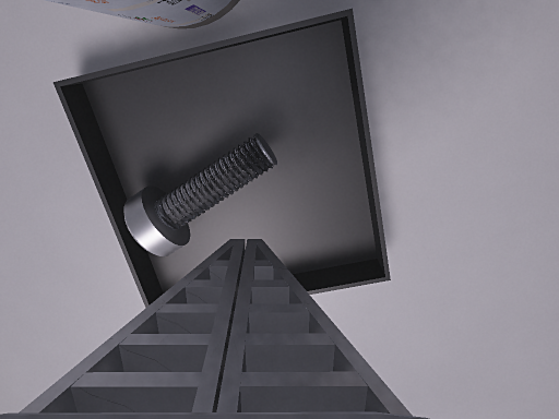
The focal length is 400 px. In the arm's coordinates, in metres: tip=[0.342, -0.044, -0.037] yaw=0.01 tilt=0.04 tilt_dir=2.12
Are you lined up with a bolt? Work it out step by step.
Bolt: pixel (193, 198)
Spot straight below the gripper: (259, 196)
Gap right in the image ≈ -0.026 m
Gap up in the image ≈ 0.007 m
Image right, in the arm's axes = (cos(yaw), sin(yaw)) = (cos(0.01), sin(0.01)) = (1.000, 0.010)
Image up, in the arm's axes = (-sin(yaw), cos(yaw)) = (-0.010, 1.000)
Move = gap right × image right + gap up × image up = -0.026 × (1.000, 0.010) + 0.007 × (-0.010, 1.000) = (-0.026, 0.007) m
New position = tip + move = (0.342, -0.044) + (-0.026, 0.007) = (0.316, -0.037) m
Length of the move = √((-0.026)² + 0.007²) = 0.027 m
Lined up (within 0.02 m)? 0.027 ≥ 0.02, so no
